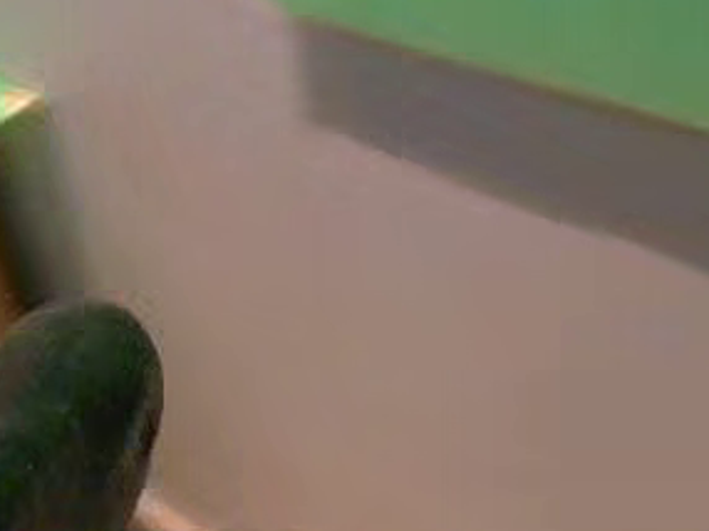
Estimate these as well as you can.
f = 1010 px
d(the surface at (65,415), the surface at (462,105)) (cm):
36.5
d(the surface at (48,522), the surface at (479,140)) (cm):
37.5
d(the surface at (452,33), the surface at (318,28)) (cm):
8.8
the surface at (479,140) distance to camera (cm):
43.2
